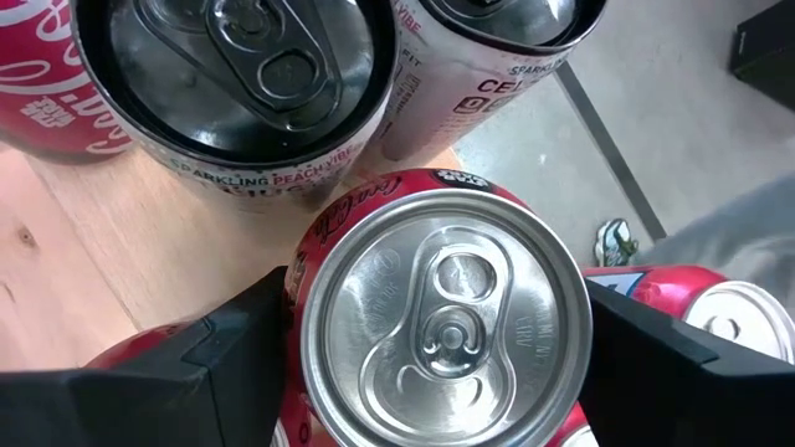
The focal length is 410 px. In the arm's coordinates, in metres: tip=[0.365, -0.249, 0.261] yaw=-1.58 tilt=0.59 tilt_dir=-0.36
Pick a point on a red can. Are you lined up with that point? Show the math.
Red can: pixel (449, 309)
Spot straight below the gripper: (433, 289)
Offset right in the image ≈ -0.008 m, ignoring height (the point only appears right of the landing spot because of the viewpoint)
Offset up in the image ≈ -0.004 m
Image right, in the arm's axes = (cos(yaw), sin(yaw)) = (cos(-1.58), sin(-1.58)) = (-0.009, -1.000)
Image up, in the arm's axes = (-sin(yaw), cos(yaw)) = (1.000, -0.009)
Move = offset right * image right + offset up * image up = -0.008 * (-0.009, -1.000) + (-0.004) * (1.000, -0.009) = (-0.004, 0.008) m
Target = tip + move = (0.365, -0.249) + (-0.004, 0.008) = (0.361, -0.241) m
Length of the move = sqrt((-0.004)^2 + 0.008^2) = 0.009 m
Lined up (within 0.02 m)? 0.009 < 0.02, so yes
